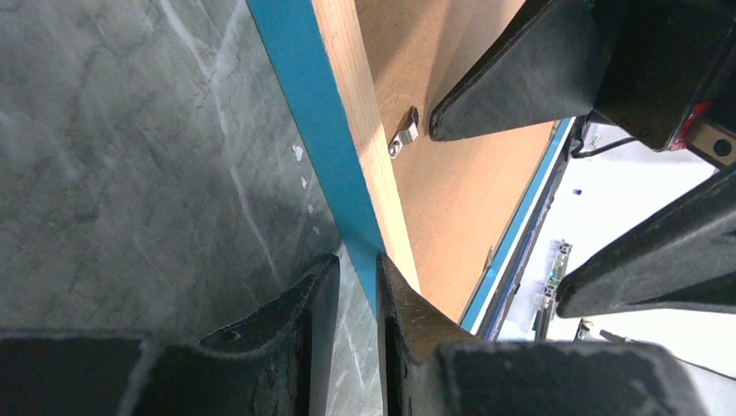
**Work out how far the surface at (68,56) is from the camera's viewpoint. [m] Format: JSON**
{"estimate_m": 0.069}

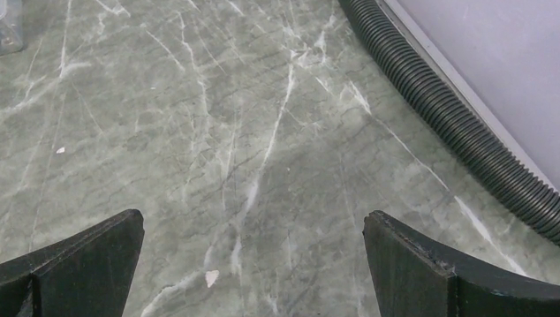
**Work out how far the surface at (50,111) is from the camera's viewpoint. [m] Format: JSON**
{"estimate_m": 0.264}

